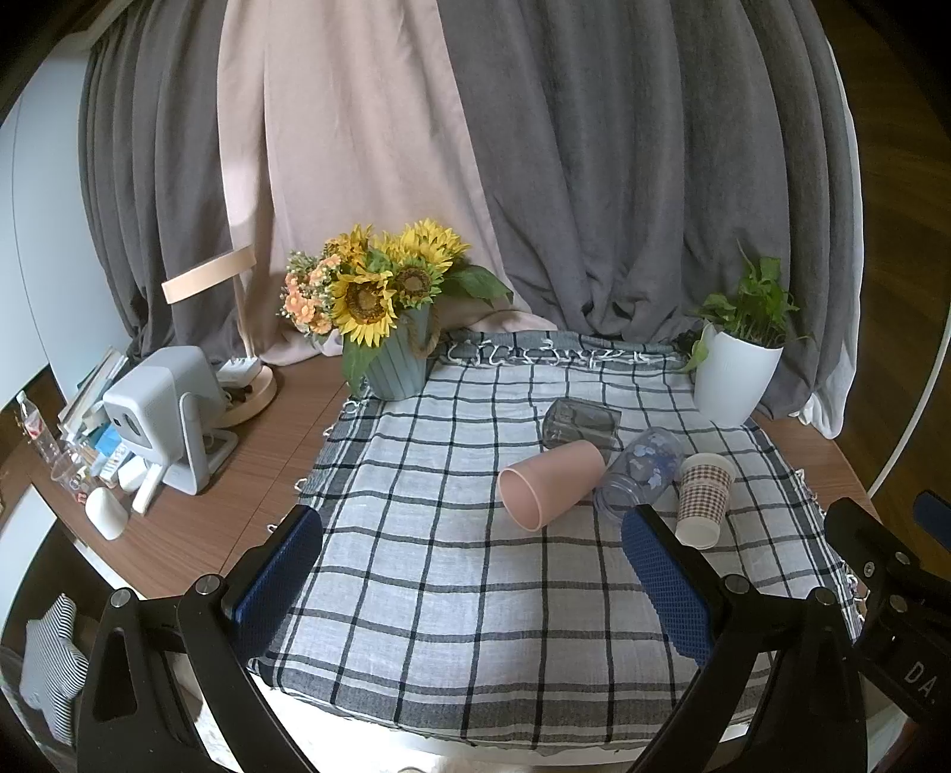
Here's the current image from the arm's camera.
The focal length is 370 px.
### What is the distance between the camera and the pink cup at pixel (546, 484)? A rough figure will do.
13 in

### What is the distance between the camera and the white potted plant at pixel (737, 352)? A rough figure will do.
16 in

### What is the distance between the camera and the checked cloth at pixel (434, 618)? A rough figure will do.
12 in

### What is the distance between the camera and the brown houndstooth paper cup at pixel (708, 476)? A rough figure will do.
13 in

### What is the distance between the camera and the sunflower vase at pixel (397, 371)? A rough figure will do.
22 in

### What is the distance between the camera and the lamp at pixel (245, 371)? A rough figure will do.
24 in

